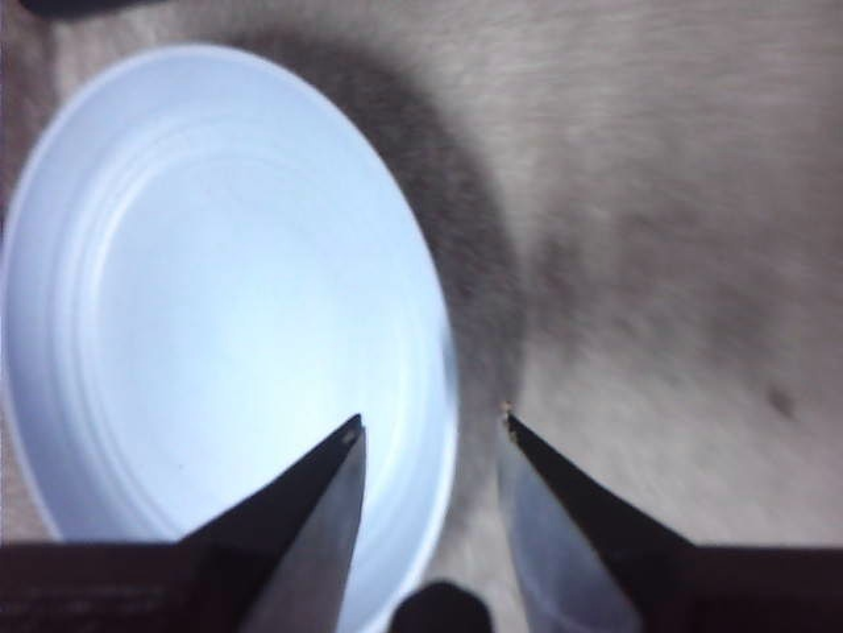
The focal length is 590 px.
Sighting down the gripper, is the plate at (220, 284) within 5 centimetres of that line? no
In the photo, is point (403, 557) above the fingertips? no
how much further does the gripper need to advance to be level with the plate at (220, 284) roughly 0.095 metres
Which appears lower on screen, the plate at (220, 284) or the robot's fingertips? the robot's fingertips
